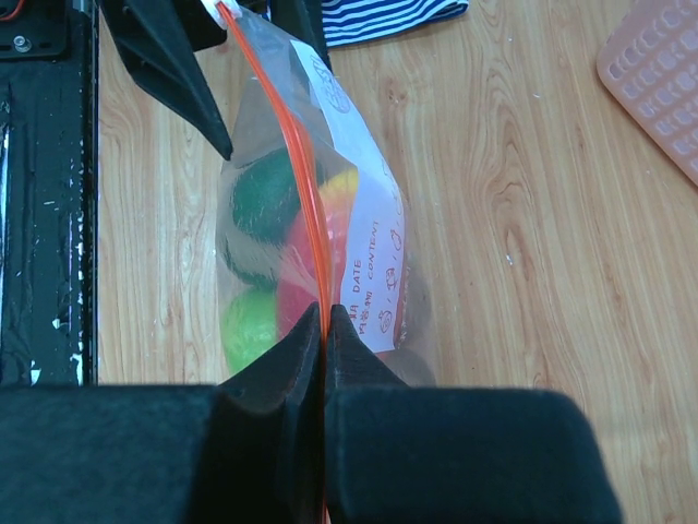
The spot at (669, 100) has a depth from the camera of 0.353 metres.
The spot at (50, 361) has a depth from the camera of 0.339 metres.
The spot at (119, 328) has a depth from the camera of 0.346 metres.
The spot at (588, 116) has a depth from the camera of 0.403 metres.
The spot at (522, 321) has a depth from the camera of 0.362 metres.
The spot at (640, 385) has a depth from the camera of 0.355 metres.
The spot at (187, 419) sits 0.032 metres from the camera.
